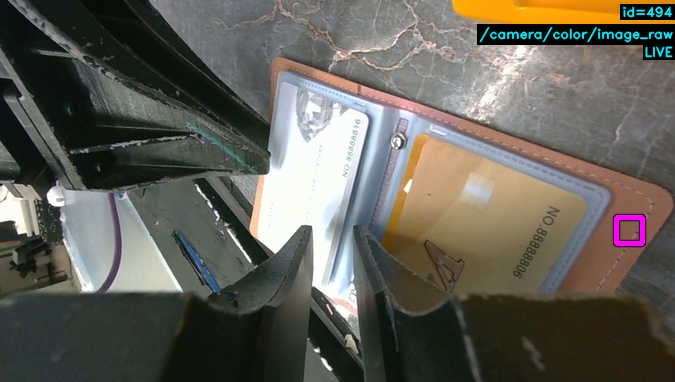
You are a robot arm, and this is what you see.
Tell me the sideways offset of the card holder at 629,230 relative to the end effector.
right 80mm
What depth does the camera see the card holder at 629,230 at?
92mm
